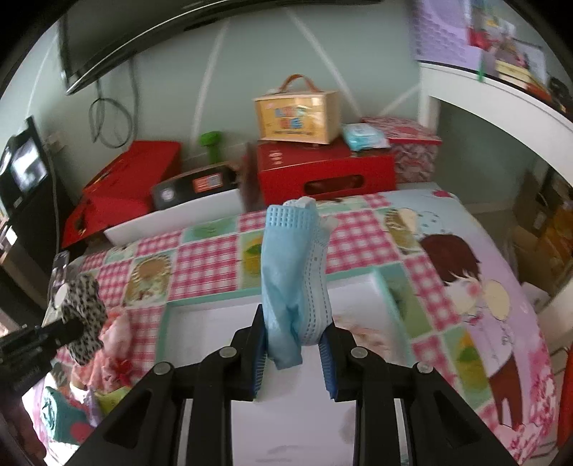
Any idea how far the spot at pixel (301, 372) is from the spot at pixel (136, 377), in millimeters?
238 mm.
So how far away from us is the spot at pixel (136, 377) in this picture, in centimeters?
22.2 cm.
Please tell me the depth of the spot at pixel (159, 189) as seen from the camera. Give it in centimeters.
40.8 cm.
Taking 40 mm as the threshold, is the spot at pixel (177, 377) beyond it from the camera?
Yes.
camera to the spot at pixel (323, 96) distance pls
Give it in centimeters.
40.1 cm.
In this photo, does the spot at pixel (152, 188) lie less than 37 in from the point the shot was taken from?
Yes.
